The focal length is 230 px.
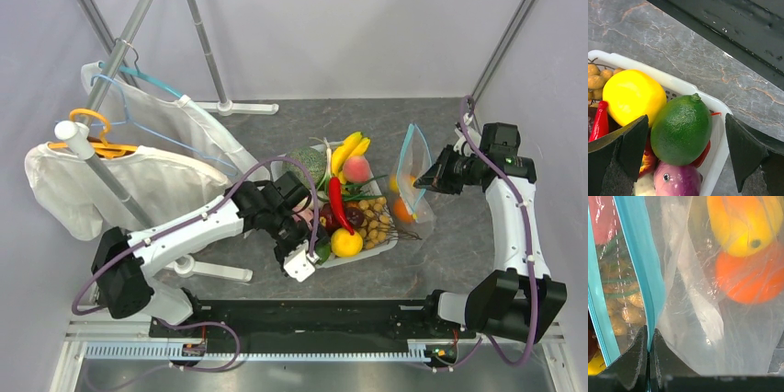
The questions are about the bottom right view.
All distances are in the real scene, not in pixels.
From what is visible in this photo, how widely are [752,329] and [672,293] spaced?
12.1cm

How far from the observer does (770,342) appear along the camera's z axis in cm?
32.1

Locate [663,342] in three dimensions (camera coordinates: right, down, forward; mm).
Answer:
(-11, 24, 116)

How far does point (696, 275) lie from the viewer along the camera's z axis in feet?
1.034

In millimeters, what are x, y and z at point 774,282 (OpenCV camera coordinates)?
(108, -14, 303)

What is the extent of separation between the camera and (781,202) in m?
0.282

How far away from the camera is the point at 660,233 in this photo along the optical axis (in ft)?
1.004

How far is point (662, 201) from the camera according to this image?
0.302m

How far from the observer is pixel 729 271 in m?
0.311

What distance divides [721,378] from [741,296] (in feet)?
0.956

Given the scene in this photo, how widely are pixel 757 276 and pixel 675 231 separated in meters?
0.119

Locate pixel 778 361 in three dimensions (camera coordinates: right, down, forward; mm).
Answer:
(121, 89, 319)

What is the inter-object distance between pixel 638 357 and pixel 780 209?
259 millimetres

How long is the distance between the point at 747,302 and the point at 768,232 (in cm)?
9.1

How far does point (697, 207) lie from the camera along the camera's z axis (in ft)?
0.992

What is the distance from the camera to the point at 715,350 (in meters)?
0.338

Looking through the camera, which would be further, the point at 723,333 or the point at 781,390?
the point at 723,333

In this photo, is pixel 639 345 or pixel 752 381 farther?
pixel 639 345

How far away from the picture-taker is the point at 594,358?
28.3 cm

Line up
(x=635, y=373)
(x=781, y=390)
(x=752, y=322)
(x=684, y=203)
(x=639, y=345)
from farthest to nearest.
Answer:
(x=752, y=322) → (x=684, y=203) → (x=639, y=345) → (x=635, y=373) → (x=781, y=390)

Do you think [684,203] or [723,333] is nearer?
[684,203]

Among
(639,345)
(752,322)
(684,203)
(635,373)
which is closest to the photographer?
(635,373)

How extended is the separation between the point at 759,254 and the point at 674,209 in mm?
121
